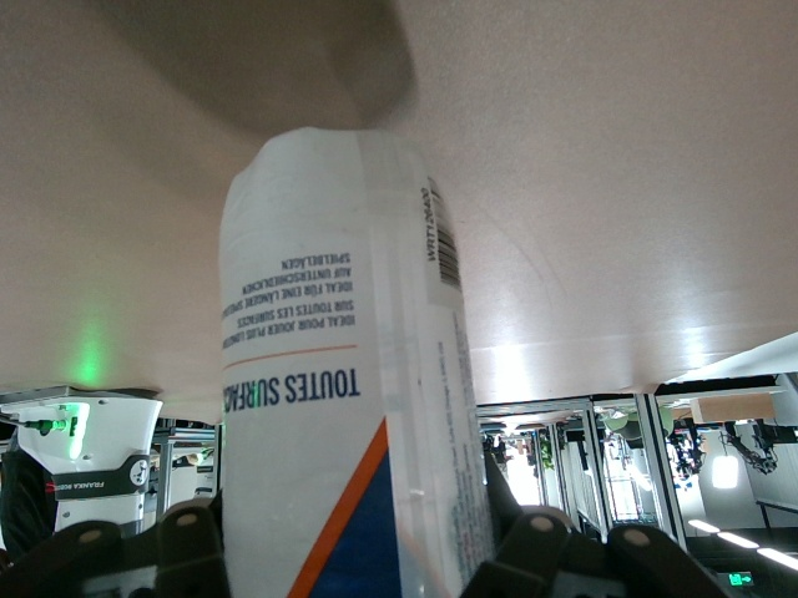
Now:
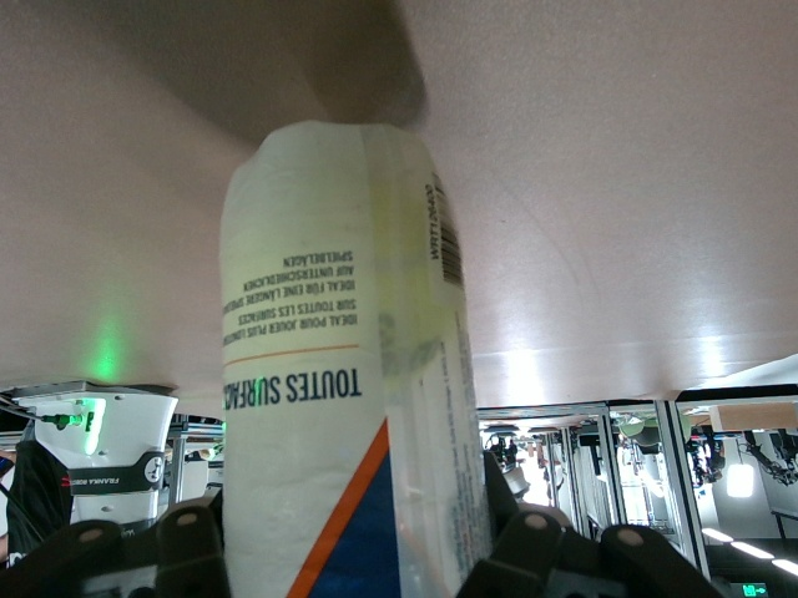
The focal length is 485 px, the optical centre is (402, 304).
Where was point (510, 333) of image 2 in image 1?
[484, 329]
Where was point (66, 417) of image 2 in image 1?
[50, 423]
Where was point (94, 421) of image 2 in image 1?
[77, 426]
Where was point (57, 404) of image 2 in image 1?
[41, 409]
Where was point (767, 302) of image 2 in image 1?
[724, 294]
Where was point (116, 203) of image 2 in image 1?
[91, 211]
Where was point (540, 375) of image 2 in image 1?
[519, 371]
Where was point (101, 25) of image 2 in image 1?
[69, 50]
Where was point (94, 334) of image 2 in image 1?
[75, 338]
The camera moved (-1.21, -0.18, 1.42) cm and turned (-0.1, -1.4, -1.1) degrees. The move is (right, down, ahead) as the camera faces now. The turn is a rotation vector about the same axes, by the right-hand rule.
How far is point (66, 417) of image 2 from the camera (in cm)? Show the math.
In image 1: (50, 423)
Lens distortion: small
Corrected for the turn = (50, 423) rotated by (0.1, 1.4, 1.1) degrees = (66, 414)
Disparity in y = 414 - 417 = -3 px, too small to triangulate
Estimated depth ≈ 68.0 cm
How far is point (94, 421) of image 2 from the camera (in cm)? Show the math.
In image 1: (77, 426)
Lens distortion: small
Corrected for the turn = (77, 426) rotated by (0.1, 1.4, 1.1) degrees = (92, 417)
Disparity in y = 417 - 421 = -4 px, too small to triangulate
Estimated depth ≈ 67.8 cm
